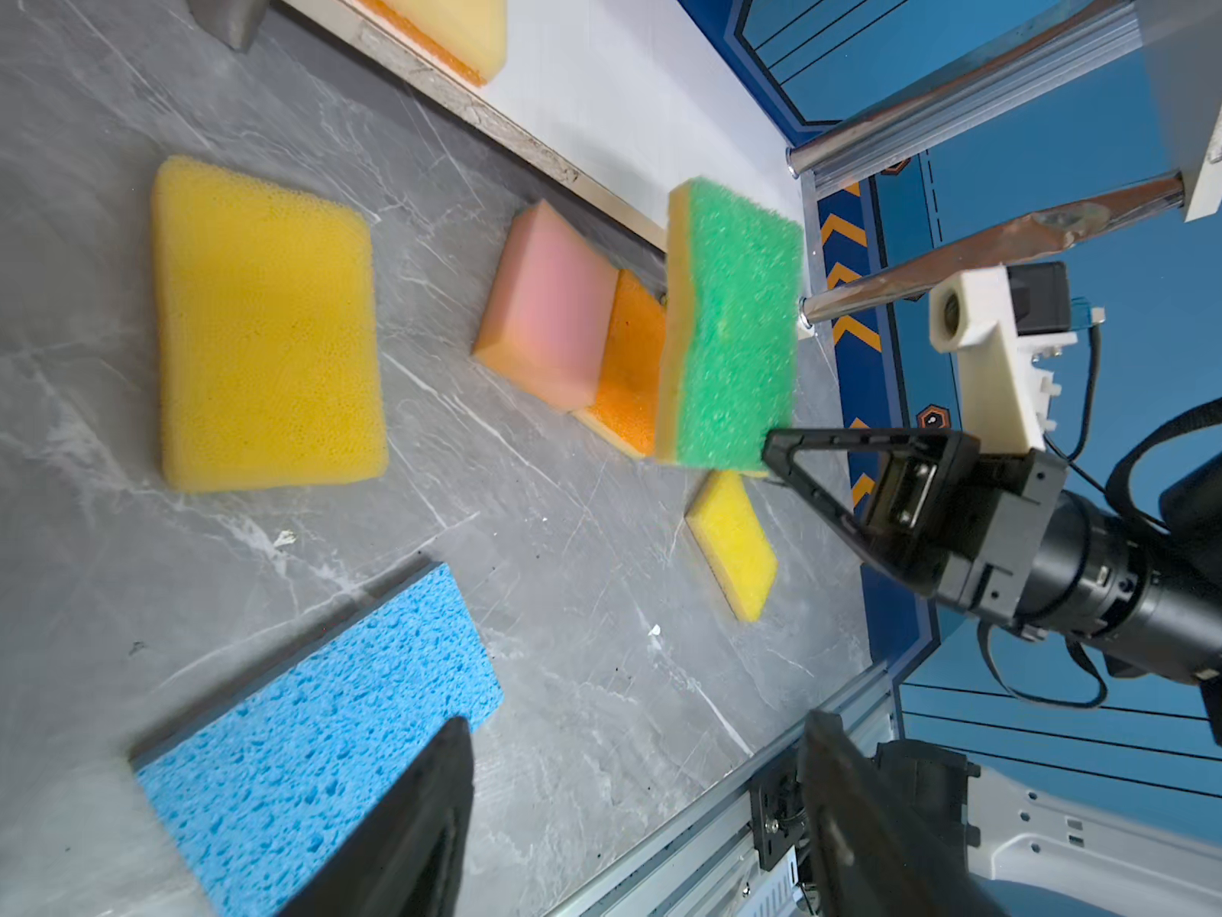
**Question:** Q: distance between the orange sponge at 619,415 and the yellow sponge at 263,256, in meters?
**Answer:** 0.208 m

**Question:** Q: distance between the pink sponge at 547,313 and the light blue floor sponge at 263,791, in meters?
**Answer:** 0.237 m

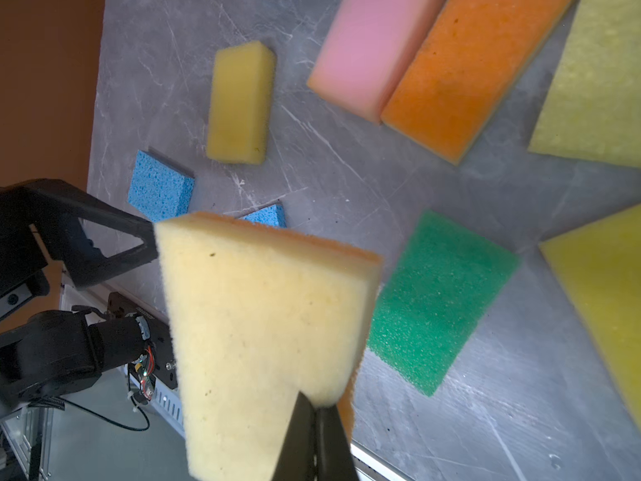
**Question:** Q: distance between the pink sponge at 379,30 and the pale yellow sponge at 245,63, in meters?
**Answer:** 0.144 m

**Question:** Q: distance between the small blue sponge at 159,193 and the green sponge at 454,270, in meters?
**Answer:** 0.373 m

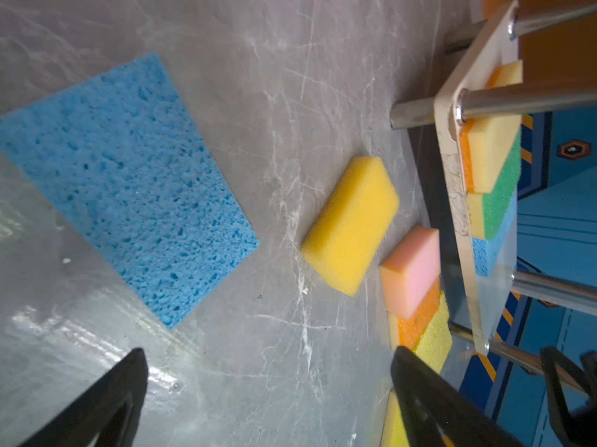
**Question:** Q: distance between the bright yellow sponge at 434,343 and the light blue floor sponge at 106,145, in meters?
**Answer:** 0.537 m

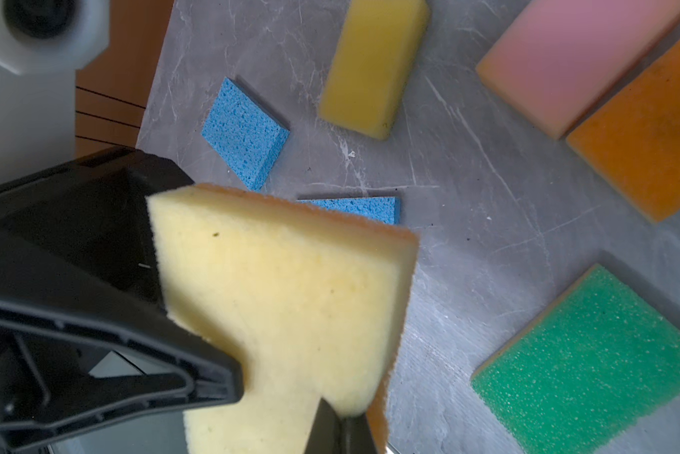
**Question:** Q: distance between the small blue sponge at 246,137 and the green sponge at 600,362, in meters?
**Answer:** 0.364 m

